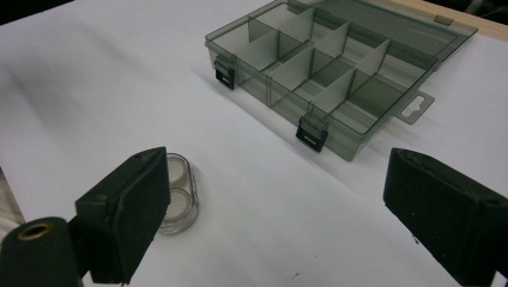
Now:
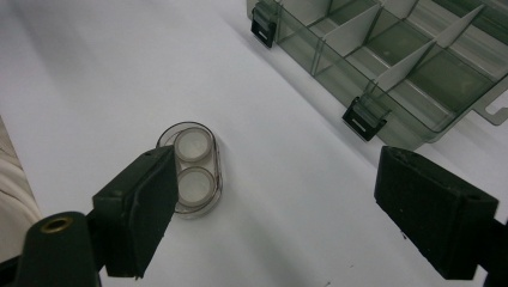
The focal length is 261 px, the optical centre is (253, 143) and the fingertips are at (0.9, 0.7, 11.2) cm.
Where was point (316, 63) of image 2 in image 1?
[269, 96]
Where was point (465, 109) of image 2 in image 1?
[384, 113]
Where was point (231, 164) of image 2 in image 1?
[205, 184]
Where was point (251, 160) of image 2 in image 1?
[222, 180]
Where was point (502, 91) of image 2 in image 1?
[414, 97]
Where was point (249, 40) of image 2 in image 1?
[216, 85]
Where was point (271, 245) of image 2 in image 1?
[244, 248]
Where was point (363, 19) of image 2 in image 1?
[302, 58]
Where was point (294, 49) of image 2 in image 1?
[253, 89]
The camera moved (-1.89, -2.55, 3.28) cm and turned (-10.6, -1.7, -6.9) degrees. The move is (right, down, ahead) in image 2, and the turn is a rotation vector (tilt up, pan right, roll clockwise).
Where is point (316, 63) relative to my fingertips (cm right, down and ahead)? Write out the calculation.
Match in image 1: (269, 96)
Lens distortion: small
Corrected for the turn = (269, 96) rotated by (10.6, 1.7, 6.9) degrees = (287, 47)
Disparity in x = 287 − 316 = -29 px
Pixels from centre = 287 − 253 = 34 px
Depth = (focal length × move right − pixels from centre × move ahead) ÷ disparity = (261 × (-1.89) − 34 × 3.28) ÷ (-29) = (-493.29 − 111.52) ÷ (-29) = -604.81 ÷ (-29) = 20.9 cm
Right of the camera = (x − centre x) × depth ÷ focal length = (316 − 253) × 20.9 ÷ 261 = 5.0 cm
Down from the camera = (y − centre y) × depth ÷ focal length = (63 − 143) × 20.9 ÷ 261 = -6.4 cm
Offset = (right, down, depth) − fingertips = (5.0, -6.4, 20.9) − (0.9, 0.7, 11.2) = (4.1, -7.1, 9.7) cm
Would closing now pinch that exact spot? no
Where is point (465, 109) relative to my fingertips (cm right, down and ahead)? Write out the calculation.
Match in image 1: (384, 113)
Lens distortion: small
Corrected for the turn = (384, 113) rotated by (10.6, 1.7, 6.9) degrees = (404, 79)
Disparity in x = 404 − 465 = -61 px
Pixels from centre = 404 − 253 = 151 px
Depth = (focal length × move right − pixels from centre × move ahead) ÷ disparity = (261 × (-1.89) − 151 × 3.28) ÷ (-61) = (-493.29 − 495.28) ÷ (-61) = -988.57 ÷ (-61) = 16.2 cm
Right of the camera = (x − centre x) × depth ÷ focal length = (465 − 253) × 16.2 ÷ 261 = 13.2 cm
Down from the camera = (y − centre y) × depth ÷ focal length = (109 − 143) × 16.2 ÷ 261 = -2.1 cm
Offset = (right, down, depth) − fingertips = (13.2, -2.1, 16.2) − (0.9, 0.7, 11.2) = (12.3, -2.8, 5.0) cm
Would closing now pinch that exact spot? no
